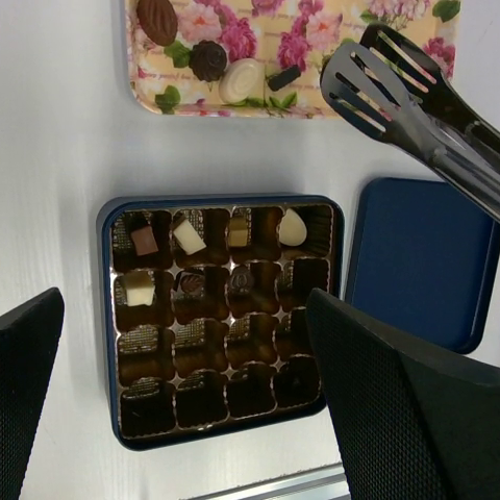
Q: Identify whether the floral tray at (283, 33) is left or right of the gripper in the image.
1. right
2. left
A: 1.
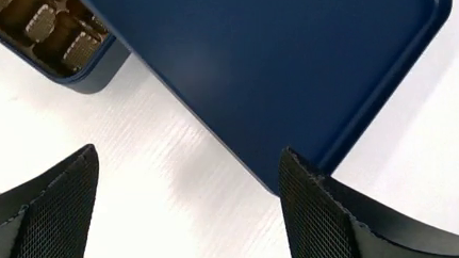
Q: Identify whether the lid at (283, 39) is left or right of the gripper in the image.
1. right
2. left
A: 1.
